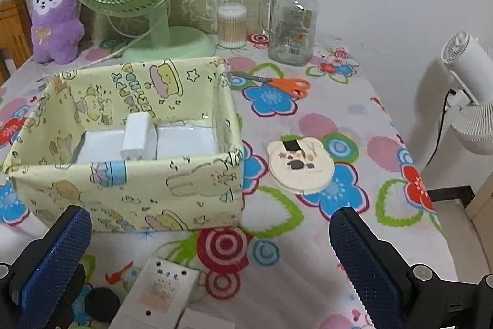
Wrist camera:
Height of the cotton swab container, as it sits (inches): 2.9
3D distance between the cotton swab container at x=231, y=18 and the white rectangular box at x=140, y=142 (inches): 12.8
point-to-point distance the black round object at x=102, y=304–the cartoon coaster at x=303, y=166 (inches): 9.6
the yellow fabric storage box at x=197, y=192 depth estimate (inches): 8.6
